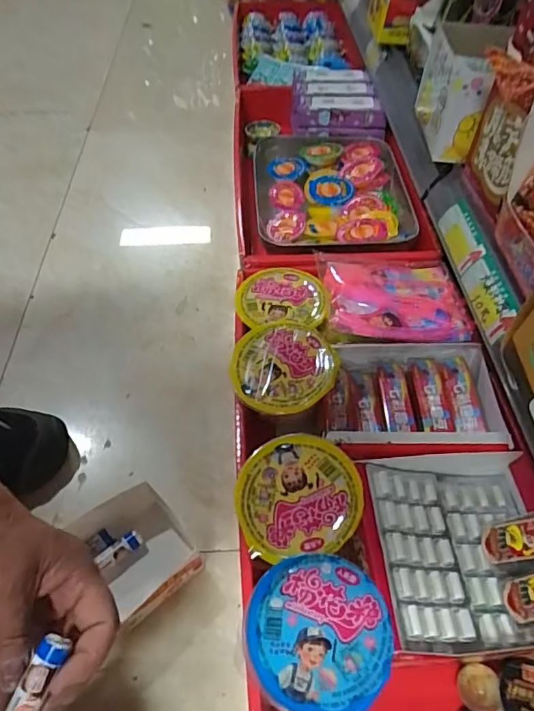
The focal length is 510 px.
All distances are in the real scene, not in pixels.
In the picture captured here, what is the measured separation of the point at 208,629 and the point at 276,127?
687 millimetres

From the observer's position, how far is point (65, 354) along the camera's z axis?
2.020 ft

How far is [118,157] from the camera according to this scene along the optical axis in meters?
0.95

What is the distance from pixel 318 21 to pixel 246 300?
0.91 m

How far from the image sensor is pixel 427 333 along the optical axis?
0.48m

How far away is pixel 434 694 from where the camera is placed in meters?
0.35

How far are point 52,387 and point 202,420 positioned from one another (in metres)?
0.18

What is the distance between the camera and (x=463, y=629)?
0.34m

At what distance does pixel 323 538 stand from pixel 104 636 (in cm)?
15.2

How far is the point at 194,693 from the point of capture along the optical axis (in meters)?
0.39

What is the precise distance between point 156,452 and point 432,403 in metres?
0.28

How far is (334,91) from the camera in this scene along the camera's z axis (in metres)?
0.78

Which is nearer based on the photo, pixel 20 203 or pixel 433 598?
pixel 433 598

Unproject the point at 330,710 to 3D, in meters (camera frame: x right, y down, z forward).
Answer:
(0.037, 0.206, 0.292)

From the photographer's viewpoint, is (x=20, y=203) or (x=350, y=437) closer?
(x=350, y=437)

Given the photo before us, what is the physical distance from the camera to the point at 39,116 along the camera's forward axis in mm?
1025

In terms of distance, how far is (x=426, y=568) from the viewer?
35.8 cm

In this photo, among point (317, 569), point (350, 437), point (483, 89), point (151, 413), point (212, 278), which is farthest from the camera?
point (212, 278)

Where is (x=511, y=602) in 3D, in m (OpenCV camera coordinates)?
(0.169, 0.170, 0.349)

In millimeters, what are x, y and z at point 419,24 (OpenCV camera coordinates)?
(200, -434, 662)

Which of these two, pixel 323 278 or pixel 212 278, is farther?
pixel 212 278

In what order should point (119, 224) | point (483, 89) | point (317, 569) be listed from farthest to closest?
point (119, 224) → point (483, 89) → point (317, 569)

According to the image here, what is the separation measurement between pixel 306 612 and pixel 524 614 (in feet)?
0.49
